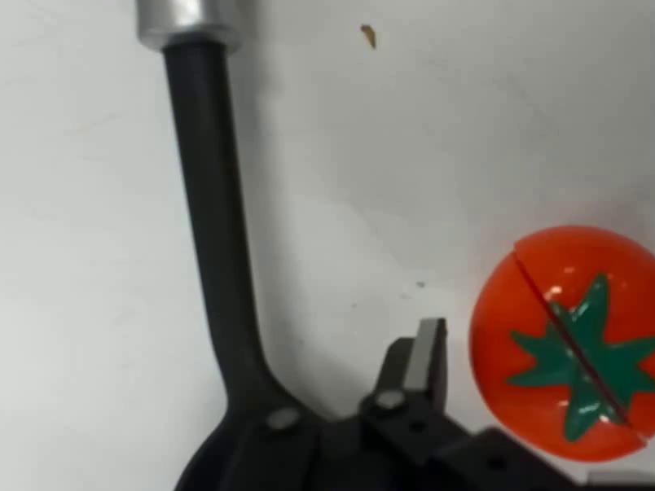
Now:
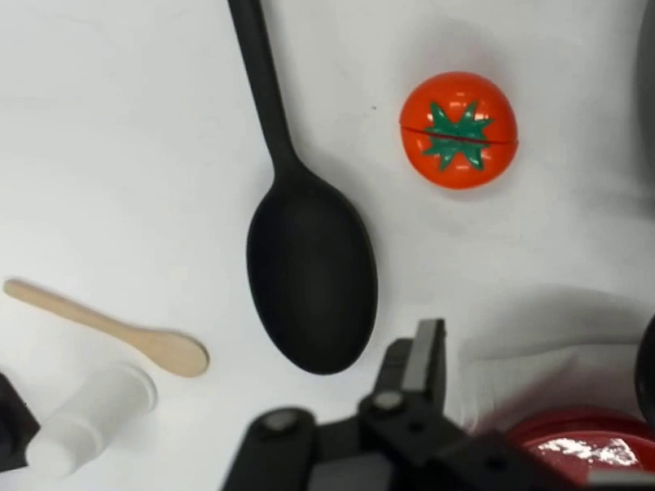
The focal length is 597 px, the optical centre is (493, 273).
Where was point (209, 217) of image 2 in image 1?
[122, 451]
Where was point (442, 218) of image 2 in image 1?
hidden
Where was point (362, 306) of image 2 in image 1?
out of view
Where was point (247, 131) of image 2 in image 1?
[198, 313]
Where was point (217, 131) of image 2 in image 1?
[149, 311]
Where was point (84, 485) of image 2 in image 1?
out of view
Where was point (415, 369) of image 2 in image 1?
on the gripper
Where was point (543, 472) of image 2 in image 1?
on the gripper
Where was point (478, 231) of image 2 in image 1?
out of view
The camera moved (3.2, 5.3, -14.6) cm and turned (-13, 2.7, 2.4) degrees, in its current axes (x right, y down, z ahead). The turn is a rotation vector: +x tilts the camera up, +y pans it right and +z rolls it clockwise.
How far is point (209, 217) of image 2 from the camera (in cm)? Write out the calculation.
Same point in image 1: (122, 451)
Lens distortion: small
Corrected for the turn = (122, 451) rotated by (13, -2.7, -2.4) degrees = (104, 329)
Disparity in y = 329 - 217 = 112 px
Pixels from centre = 329 - 273 = 56 px
Depth = (focal length × move down - pixels from centre × move ahead) / disparity = (597 × 5.3 - 56 × (-14.6)) / 112 = (3164.1 - (-817.6)) / 112 = 3981.7 / 112 = 35.6 cm
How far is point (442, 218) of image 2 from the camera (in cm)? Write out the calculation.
Same point in image 1: hidden, so can't triangulate
Depth ≈ 35.2 cm
